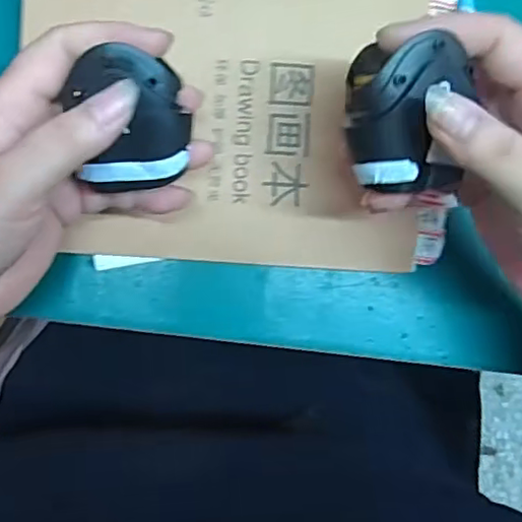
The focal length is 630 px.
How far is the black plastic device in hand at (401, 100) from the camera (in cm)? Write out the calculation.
Opposite edges: (417, 34), (416, 195)
Real span: about 6.2 cm
Span in pixels = sqrt((417 - 416)^2 + (195 - 34)^2) = 161 px
Depth = focal length * real span / span in pixels = 630 * 6.2 / 161 = 24.3 cm
